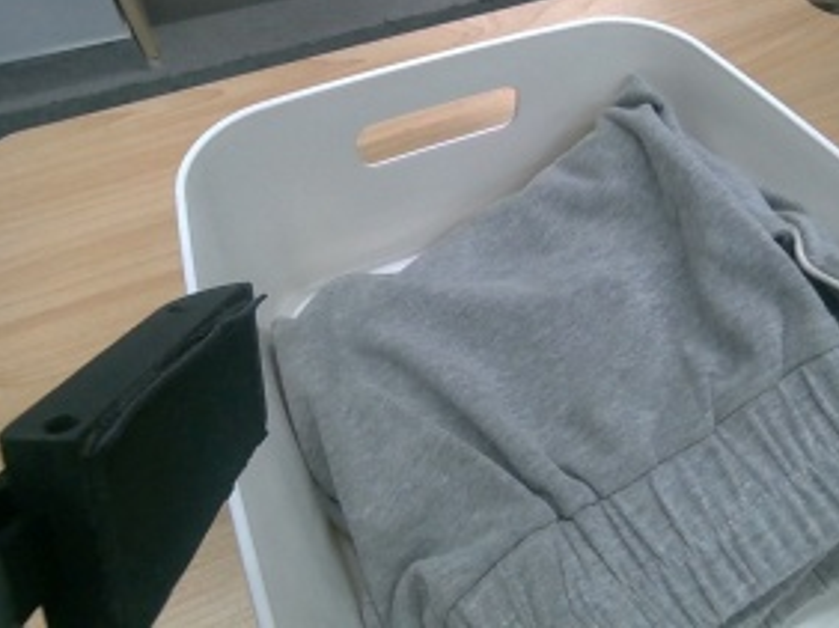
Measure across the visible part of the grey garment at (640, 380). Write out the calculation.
Actual size ≈ 16.0 cm
Endpoints: (343, 518), (824, 296)
Size in pixels = √((824 − 343)² + (518 − 296)²) = 530 px
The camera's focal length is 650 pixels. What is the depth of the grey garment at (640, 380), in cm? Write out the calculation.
Distance = focal length × actual size / size in pixels = 650 × 16.0 / 530 = 19.6 cm
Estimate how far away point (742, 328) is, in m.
0.199
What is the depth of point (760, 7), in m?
0.446
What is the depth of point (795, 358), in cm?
18.9
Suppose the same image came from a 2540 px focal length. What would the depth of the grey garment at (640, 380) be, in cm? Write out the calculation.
Distance = focal length × actual size / size in pixels = 2540 × 16.0 / 530 = 76.7 cm
